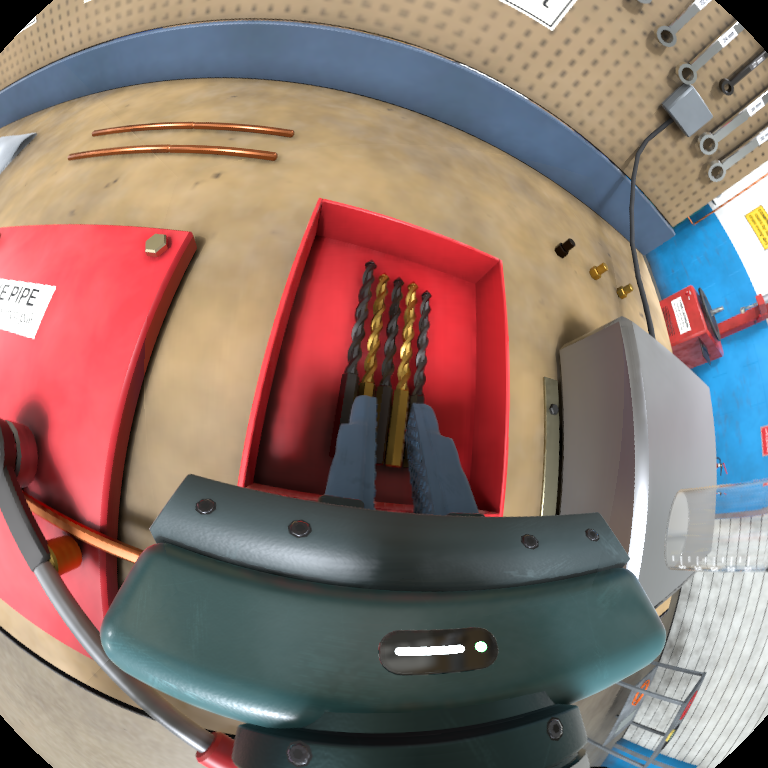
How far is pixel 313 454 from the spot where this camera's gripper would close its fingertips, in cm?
5.1

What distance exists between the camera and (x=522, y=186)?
0.334m

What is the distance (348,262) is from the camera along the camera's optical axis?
206 mm

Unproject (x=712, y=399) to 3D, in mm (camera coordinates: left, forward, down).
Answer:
(-3341, 1803, 158)

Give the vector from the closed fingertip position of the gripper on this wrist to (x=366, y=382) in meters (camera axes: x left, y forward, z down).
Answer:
(0.014, 0.026, -0.017)

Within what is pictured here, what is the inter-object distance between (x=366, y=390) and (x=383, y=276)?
0.084 meters

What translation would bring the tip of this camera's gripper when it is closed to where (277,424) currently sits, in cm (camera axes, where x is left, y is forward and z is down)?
(6.4, 1.3, 0.6)

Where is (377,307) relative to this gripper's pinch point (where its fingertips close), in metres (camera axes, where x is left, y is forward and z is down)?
(0.008, 0.045, -0.067)

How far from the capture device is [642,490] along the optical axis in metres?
0.143

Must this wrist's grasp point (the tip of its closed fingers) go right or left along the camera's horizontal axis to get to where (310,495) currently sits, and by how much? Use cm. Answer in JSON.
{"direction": "left", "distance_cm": 4.1}

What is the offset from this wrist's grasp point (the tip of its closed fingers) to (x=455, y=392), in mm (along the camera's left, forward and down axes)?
(-45, 53, -11)

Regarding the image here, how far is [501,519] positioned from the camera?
6.4 centimetres

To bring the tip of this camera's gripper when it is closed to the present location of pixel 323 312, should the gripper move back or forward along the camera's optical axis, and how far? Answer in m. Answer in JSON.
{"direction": "forward", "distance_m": 0.039}

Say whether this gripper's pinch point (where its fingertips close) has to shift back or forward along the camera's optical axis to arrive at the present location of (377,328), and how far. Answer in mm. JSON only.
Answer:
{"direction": "forward", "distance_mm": 38}

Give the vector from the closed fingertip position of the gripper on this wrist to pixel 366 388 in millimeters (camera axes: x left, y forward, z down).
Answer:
(14, 25, -14)

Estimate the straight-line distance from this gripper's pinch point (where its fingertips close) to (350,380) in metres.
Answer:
0.037

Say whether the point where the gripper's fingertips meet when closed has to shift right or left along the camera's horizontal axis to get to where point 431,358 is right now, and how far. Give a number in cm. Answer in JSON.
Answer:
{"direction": "right", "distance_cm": 2.9}

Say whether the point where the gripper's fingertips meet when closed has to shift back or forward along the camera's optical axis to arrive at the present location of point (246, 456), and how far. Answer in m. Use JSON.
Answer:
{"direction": "back", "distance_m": 0.029}
